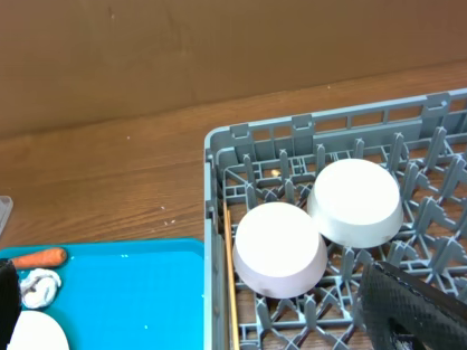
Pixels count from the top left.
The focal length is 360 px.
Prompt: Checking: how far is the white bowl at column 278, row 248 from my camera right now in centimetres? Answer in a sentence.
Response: The depth of the white bowl at column 278, row 248 is 42 centimeters.

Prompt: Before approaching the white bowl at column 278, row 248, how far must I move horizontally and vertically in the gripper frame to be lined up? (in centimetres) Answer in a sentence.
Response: In the gripper's own frame, pointing the fingers straight at the white bowl at column 278, row 248 calls for a shift of 10 centimeters to the right and 21 centimeters down.

